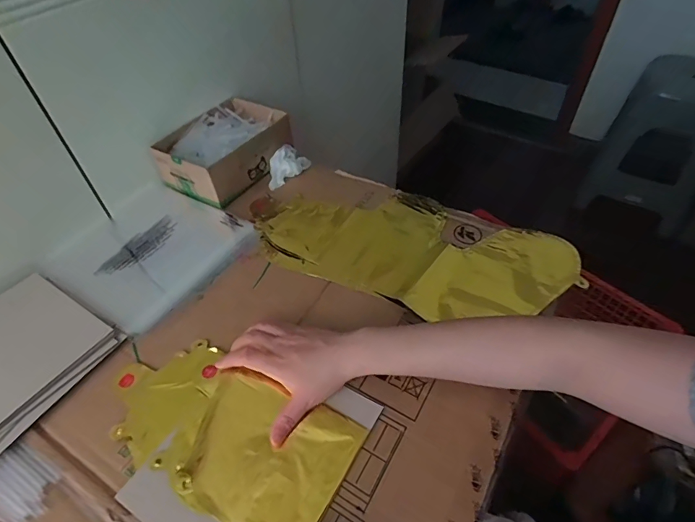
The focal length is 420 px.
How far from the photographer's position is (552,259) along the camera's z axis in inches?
21.86

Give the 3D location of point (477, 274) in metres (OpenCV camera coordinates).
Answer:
(0.166, 0.017, 0.539)

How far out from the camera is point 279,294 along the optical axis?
533mm

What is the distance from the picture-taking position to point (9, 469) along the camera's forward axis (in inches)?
15.47

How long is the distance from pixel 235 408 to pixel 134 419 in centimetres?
10.2

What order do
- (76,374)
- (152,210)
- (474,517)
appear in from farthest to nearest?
1. (152,210)
2. (76,374)
3. (474,517)

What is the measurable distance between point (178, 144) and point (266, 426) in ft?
1.51

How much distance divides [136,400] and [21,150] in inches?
15.84

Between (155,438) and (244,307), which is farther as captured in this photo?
(244,307)

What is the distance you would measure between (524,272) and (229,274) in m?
0.39

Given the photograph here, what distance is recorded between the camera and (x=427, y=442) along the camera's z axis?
1.326 ft

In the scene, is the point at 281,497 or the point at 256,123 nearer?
the point at 281,497

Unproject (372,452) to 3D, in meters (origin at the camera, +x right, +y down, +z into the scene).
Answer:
(0.023, 0.180, 0.397)

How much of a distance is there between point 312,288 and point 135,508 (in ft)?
0.92

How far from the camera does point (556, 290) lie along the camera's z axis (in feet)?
1.75

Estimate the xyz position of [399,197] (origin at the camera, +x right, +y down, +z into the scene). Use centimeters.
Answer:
(8.0, -9.8, 64.7)

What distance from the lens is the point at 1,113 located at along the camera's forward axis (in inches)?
21.94

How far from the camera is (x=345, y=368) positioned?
1.371ft

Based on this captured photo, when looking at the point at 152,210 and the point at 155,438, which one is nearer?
the point at 155,438

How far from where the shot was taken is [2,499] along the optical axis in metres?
0.38

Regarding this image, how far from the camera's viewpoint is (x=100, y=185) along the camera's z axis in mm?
610

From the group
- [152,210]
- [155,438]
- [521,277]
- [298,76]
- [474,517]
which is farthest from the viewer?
[298,76]

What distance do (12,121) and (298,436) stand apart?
1.833 feet
